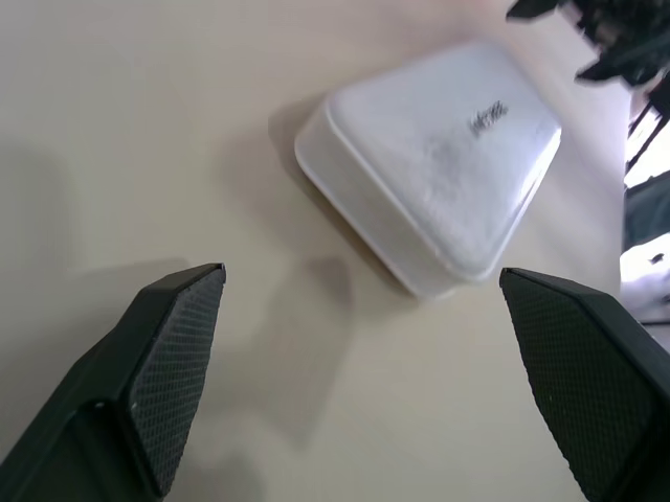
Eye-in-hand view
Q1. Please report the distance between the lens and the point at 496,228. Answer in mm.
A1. 156 millimeters

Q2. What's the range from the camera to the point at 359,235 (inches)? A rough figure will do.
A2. 6 inches

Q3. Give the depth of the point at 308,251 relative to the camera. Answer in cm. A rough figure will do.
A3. 15 centimeters

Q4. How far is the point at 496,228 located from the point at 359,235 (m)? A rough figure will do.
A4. 0.05 meters

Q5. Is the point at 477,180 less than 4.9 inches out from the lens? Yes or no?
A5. no

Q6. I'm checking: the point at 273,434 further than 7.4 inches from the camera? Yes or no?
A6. no

